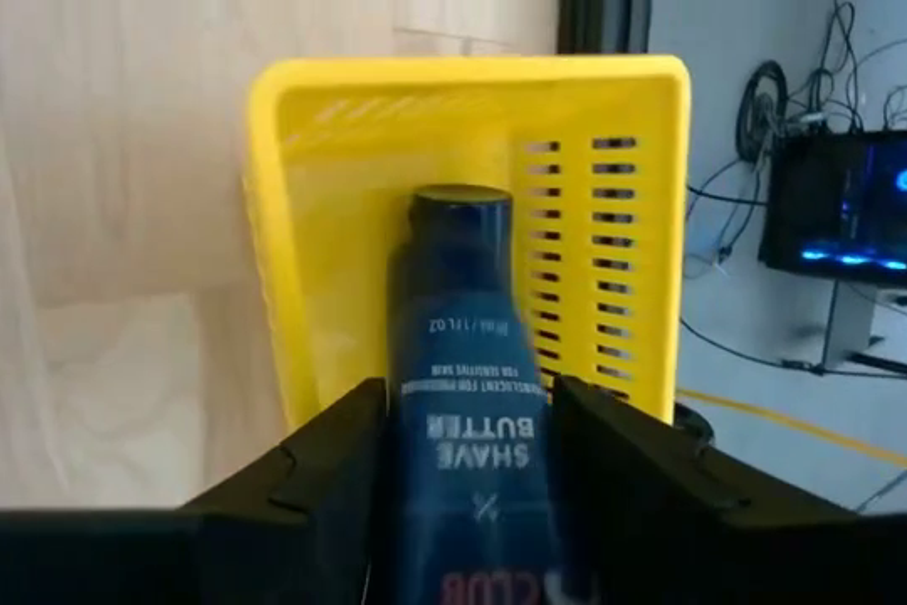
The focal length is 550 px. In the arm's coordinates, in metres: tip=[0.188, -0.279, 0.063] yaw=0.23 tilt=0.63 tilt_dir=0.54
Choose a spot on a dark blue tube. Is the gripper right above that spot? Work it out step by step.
Dark blue tube: at (456, 362)
Where the gripper would land: (329, 338)
Error right in the picture ≈ -0.009 m (measured parallel to the ground, though from here the point appears right of the landing spot)
Error up in the picture ≈ 0.011 m (measured parallel to the ground, though from here the point appears below the landing spot)
Picture right, in the arm's axes = (cos(yaw), sin(yaw)) = (cos(0.23), sin(0.23)) = (0.974, 0.228)
Picture up, in the arm's axes = (-sin(yaw), cos(yaw)) = (-0.228, 0.974)
Move = error right × picture right + error up × picture up = -0.009 × (0.974, 0.228) + 0.011 × (-0.228, 0.974) = (-0.011, 0.009) m
Target = tip + move = (0.188, -0.279) + (-0.011, 0.009) = (0.177, -0.270) m
Length of the move = √((-0.011)² + 0.009²) = 0.014 m
Lined up (within 0.02 m)? 0.014 < 0.02, so yes
